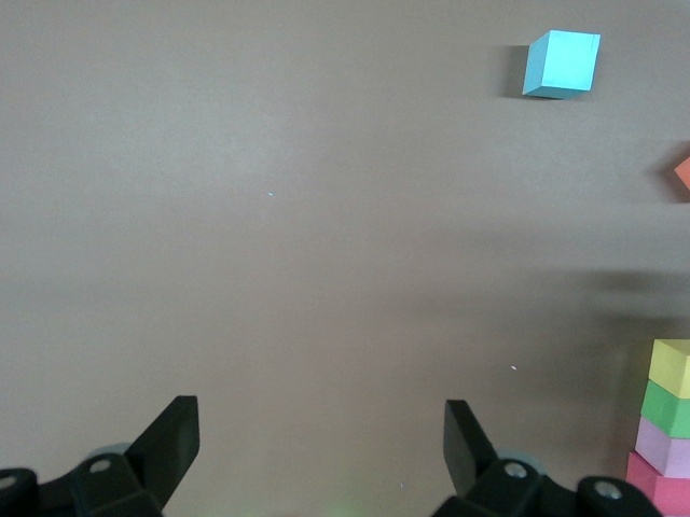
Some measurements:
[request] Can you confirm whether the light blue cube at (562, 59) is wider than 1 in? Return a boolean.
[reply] True
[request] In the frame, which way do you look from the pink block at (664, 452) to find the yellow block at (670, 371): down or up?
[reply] Up
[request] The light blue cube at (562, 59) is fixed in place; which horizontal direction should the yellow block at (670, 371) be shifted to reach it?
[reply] Left
